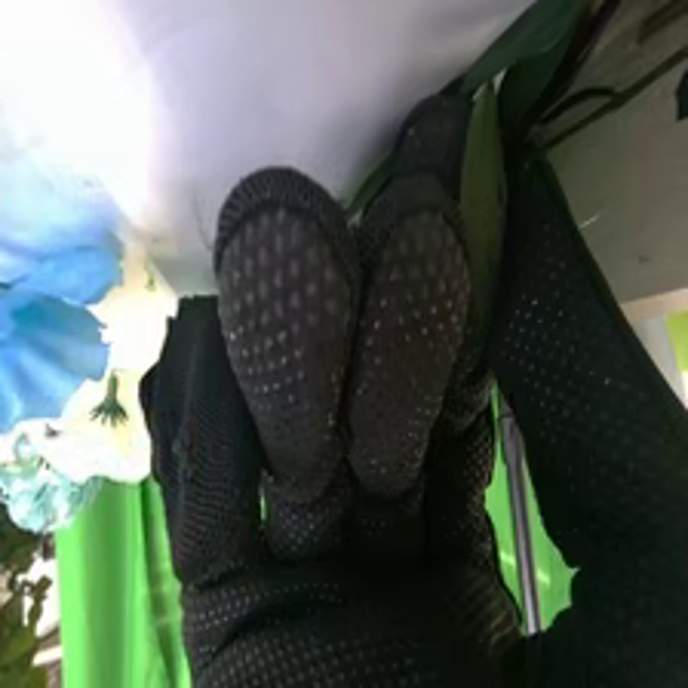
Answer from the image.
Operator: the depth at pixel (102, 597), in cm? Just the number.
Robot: 105.9
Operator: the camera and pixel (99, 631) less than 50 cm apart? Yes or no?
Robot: No.
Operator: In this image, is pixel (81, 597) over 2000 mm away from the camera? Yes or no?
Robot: No.
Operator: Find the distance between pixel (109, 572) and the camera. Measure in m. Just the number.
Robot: 1.069
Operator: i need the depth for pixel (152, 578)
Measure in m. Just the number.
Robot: 1.077
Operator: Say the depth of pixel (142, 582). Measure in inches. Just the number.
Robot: 42.2
